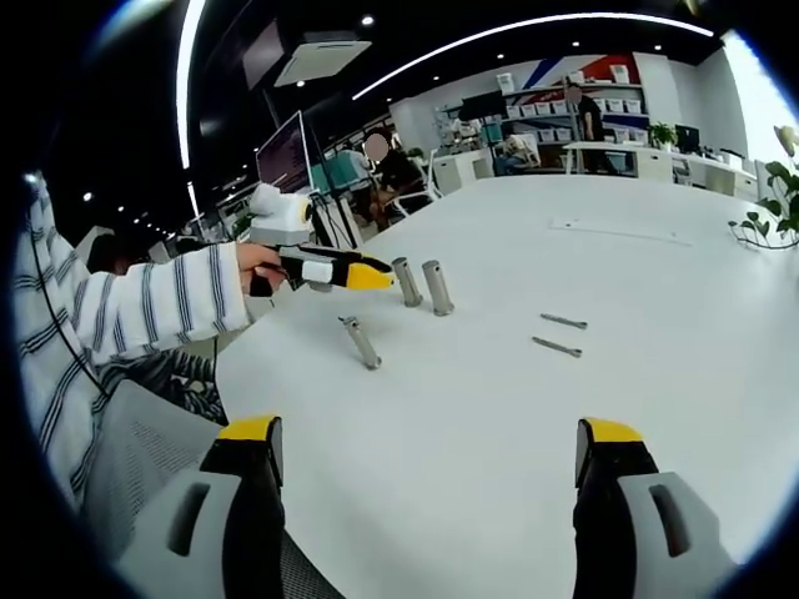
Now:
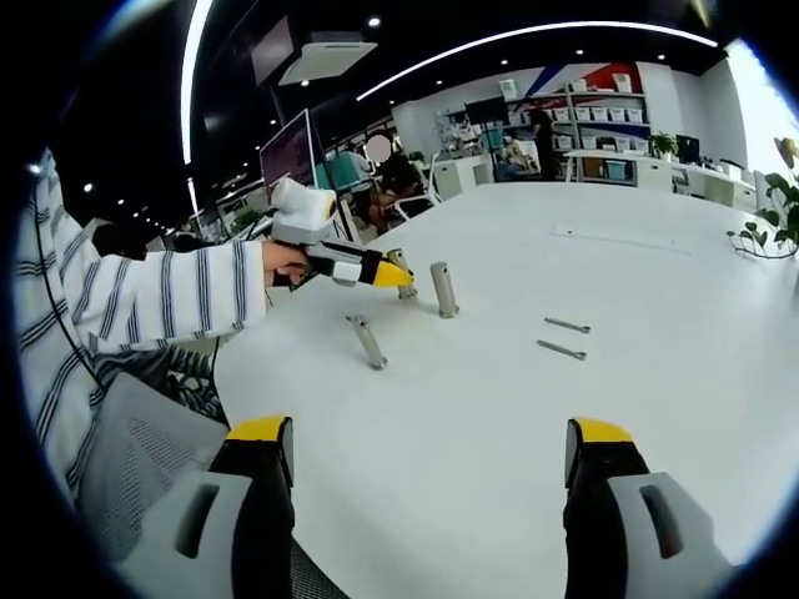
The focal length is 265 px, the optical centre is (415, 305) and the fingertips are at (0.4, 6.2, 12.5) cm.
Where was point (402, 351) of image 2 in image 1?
[397, 350]
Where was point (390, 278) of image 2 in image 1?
[364, 280]
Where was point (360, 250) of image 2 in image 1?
[336, 251]
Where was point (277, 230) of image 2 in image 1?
[255, 233]
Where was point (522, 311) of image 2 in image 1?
[518, 307]
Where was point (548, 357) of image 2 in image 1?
[544, 354]
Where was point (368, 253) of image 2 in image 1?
[346, 255]
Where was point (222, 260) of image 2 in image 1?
[199, 264]
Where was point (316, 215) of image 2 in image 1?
[291, 218]
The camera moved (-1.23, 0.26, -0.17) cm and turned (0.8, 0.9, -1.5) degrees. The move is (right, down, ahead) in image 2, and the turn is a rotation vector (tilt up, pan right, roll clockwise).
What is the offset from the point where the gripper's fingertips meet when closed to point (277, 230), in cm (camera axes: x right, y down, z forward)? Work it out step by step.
Same point in image 1: (255, 233)
Lens distortion: too large to triangulate
Depth ≈ 27.2 cm
Right of the camera ≈ -16.1 cm
Down from the camera ≈ -8.8 cm
Offset = (right, down, depth) − fingertips = (-16.1, -8.8, 27.2) − (0.4, 6.2, 12.5) = (-16.5, -15.0, 14.7) cm
Between the fingers? no
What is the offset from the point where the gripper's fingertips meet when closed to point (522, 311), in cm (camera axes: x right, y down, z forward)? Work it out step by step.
Same point in image 1: (518, 307)
Lens distortion: small
Without the rotation = (518, 307) rotated by (-0.8, -0.9, 1.5) degrees = (513, 313)
Shift in x = 513 − 522 = -9 px, too small to triangulate
Depth ≈ 29.0 cm
Right of the camera ≈ 12.4 cm
Down from the camera ≈ 0.7 cm
Offset = (right, down, depth) − fingertips = (12.4, 0.7, 29.0) − (0.4, 6.2, 12.5) = (12.0, -5.5, 16.5) cm
Between the fingers? no
